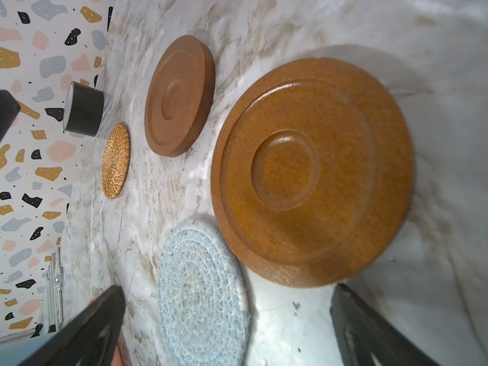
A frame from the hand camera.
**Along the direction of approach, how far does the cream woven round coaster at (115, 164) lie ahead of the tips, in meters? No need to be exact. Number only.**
0.23

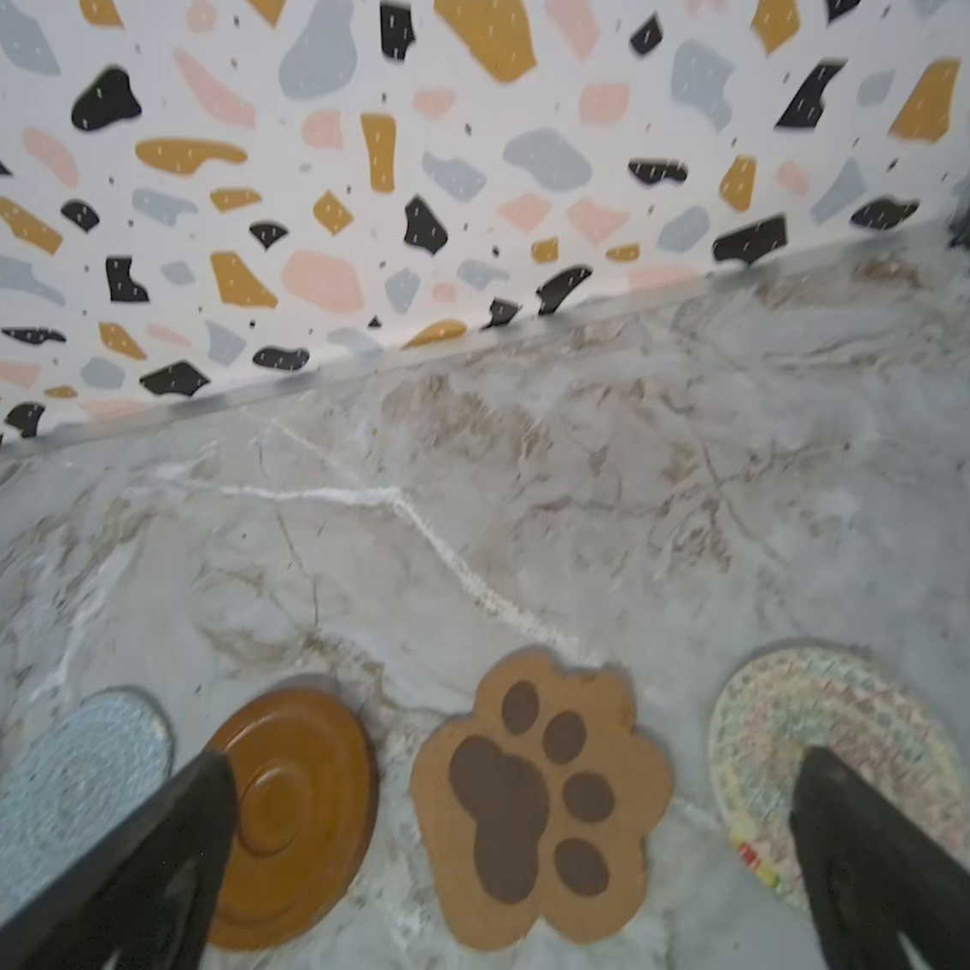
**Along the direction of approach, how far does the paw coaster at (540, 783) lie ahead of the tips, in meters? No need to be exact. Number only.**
0.12

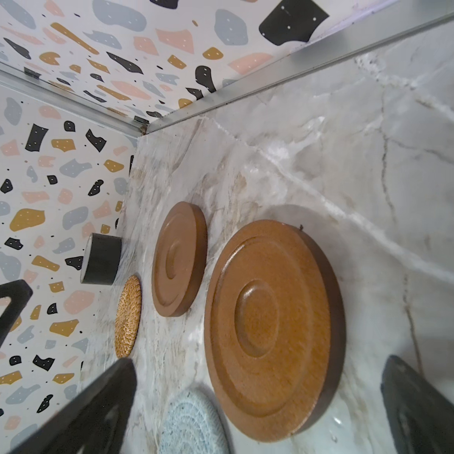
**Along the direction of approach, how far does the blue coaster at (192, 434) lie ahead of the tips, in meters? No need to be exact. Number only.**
0.04

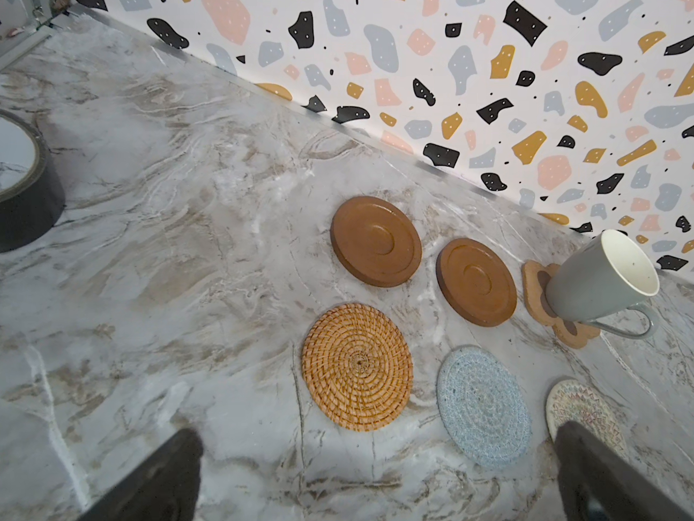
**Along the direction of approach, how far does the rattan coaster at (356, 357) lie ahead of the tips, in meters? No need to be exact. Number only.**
0.19

